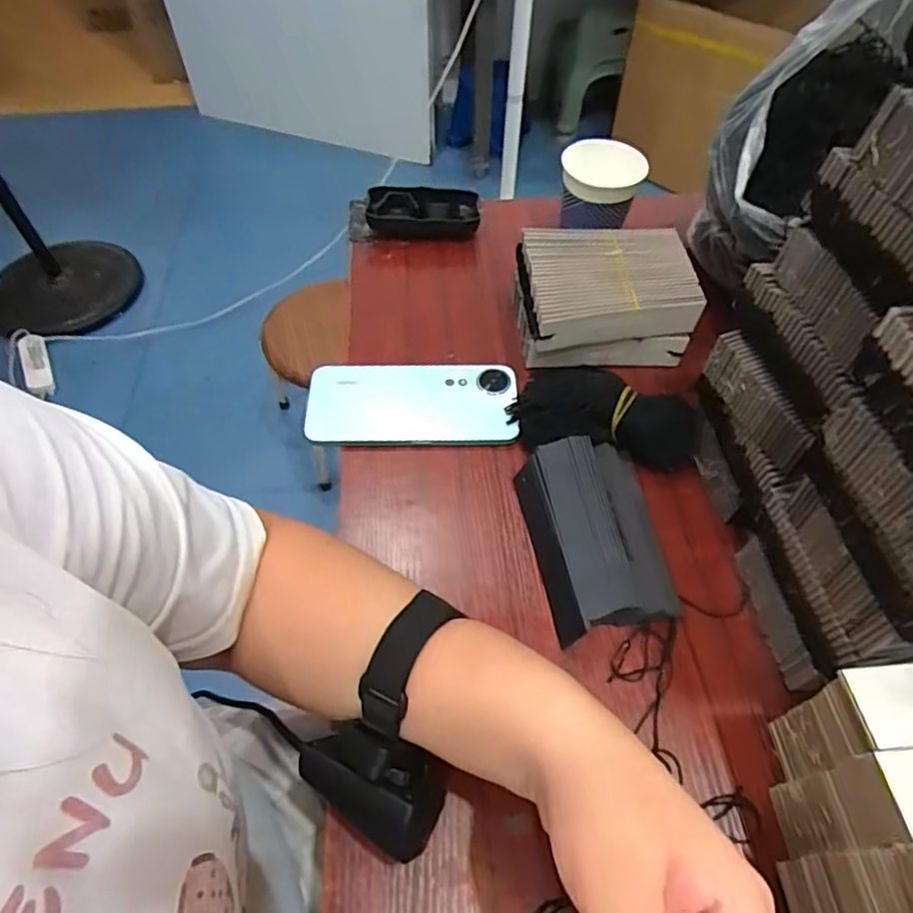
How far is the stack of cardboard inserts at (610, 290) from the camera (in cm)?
49.9
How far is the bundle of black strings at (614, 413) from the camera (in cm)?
43.8
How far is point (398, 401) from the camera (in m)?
0.468
